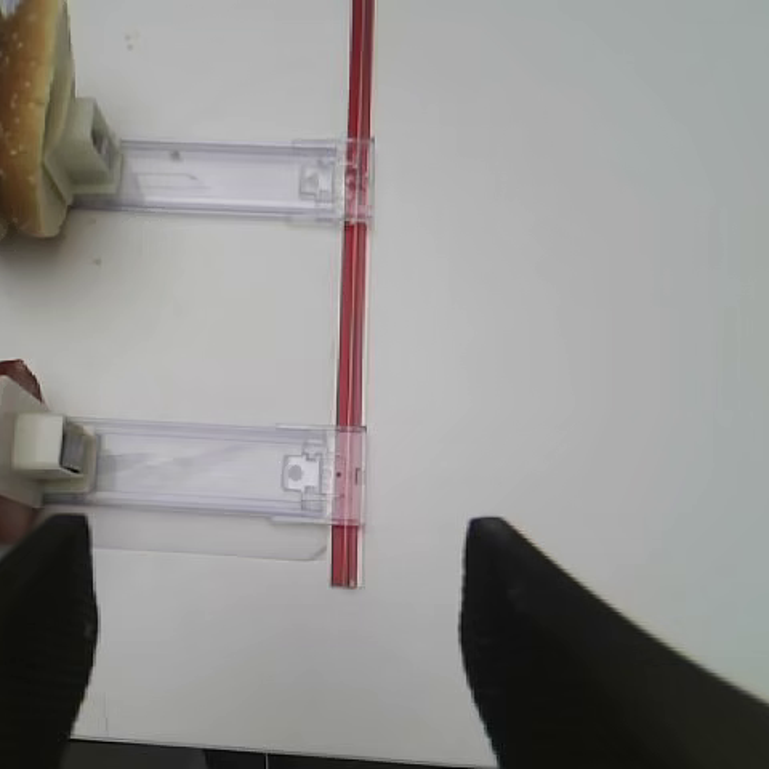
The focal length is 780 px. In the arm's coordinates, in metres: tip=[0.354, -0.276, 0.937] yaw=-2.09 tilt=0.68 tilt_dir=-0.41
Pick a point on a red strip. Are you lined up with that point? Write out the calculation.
Red strip: at (342, 548)
Where the gripper would land, going straight down: (316, 591)
Gap right in the image ≈ 0.010 m
Gap up in the image ≈ 0.015 m
Image right, in the arm's axes = (cos(yaw), sin(yaw)) = (cos(-2.09), sin(-2.09)) = (-0.496, -0.868)
Image up, in the arm's axes = (-sin(yaw), cos(yaw)) = (0.868, -0.496)
Move = gap right * image right + gap up * image up = 0.010 * (-0.496, -0.868) + 0.015 * (0.868, -0.496) = (0.008, -0.016) m
New position = tip + move = (0.354, -0.276) + (0.008, -0.016) = (0.362, -0.292) m
Distance to move = sqrt(0.008^2 + (-0.016)^2) = 0.018 m
Lined up (within 0.02 m)? 0.018 < 0.02, so yes
